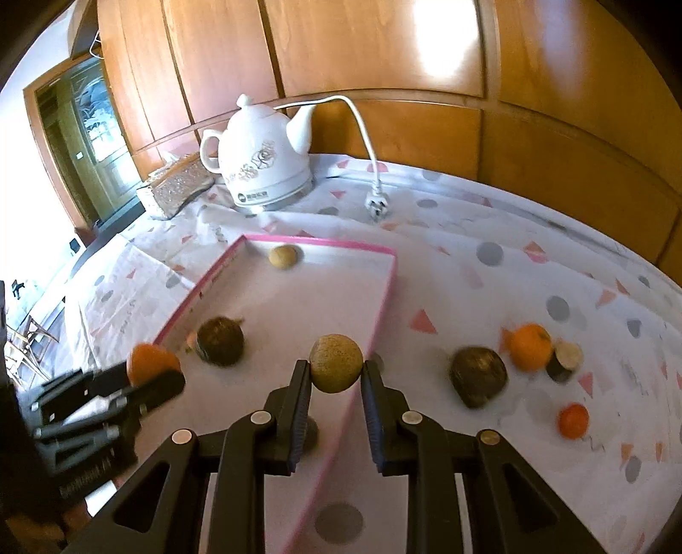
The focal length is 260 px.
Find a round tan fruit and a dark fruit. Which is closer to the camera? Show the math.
Round tan fruit: at (336, 360), depth ≈ 11.0 cm
Dark fruit: at (480, 376), depth ≈ 15.6 cm
Comparison: 11.0 < 15.6
Closer: round tan fruit
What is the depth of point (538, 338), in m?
0.158
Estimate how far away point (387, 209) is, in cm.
33.3
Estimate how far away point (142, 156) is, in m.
0.889
